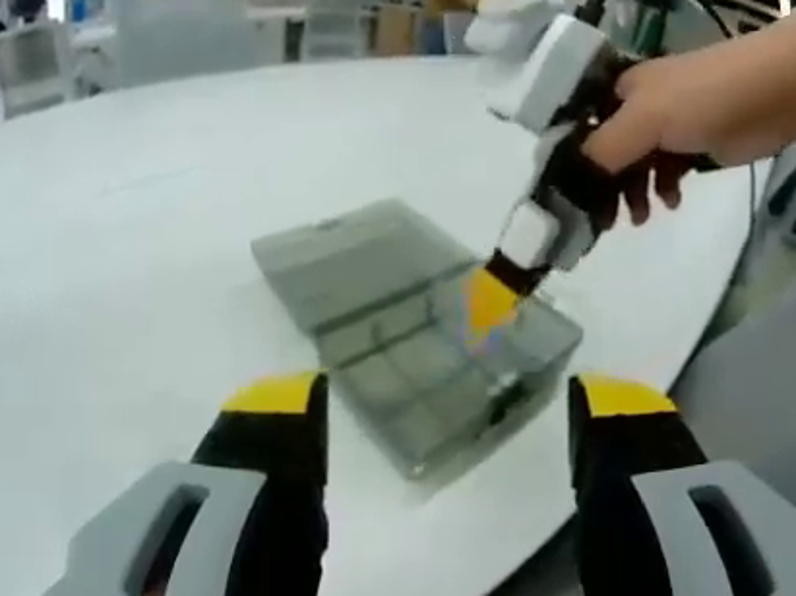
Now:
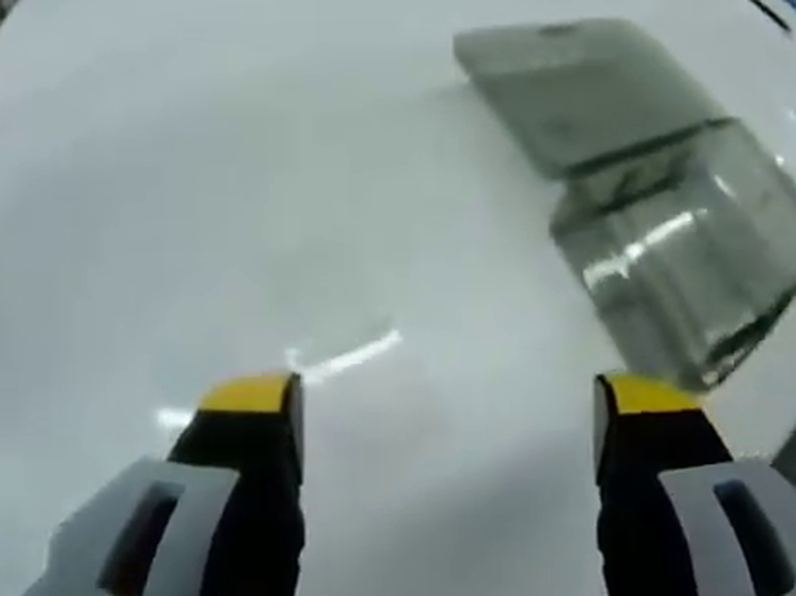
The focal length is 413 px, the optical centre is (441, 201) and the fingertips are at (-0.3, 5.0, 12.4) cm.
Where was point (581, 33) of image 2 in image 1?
[351, 223]
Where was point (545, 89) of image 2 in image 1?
[317, 271]
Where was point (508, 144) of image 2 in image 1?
[286, 320]
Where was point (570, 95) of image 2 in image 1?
[333, 274]
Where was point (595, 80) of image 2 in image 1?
[359, 258]
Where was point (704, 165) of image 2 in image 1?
[454, 302]
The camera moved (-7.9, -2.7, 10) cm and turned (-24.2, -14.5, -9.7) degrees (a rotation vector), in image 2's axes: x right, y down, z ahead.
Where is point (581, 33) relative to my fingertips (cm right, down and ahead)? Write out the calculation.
Match in image 1: (351, 223)
Lens distortion: too large to triangulate
Depth ≈ 27.6 cm
Right of the camera ≈ 10.4 cm
Down from the camera ≈ -12.5 cm
Offset = (right, down, depth) − fingertips = (10.4, -12.5, 27.6) − (-0.3, 5.0, 12.4) = (10.7, -17.5, 15.2) cm
Would the fingertips close on that exact spot? no
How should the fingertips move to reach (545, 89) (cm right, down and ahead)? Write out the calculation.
Match in image 1: (317, 271)
Lens distortion: too large to triangulate
Depth ≈ 23.9 cm
Right of the camera ≈ 6.3 cm
Down from the camera ≈ -6.8 cm
Offset = (right, down, depth) − fingertips = (6.3, -6.8, 23.9) − (-0.3, 5.0, 12.4) = (6.6, -11.8, 11.5) cm
Would the fingertips close on that exact spot? no
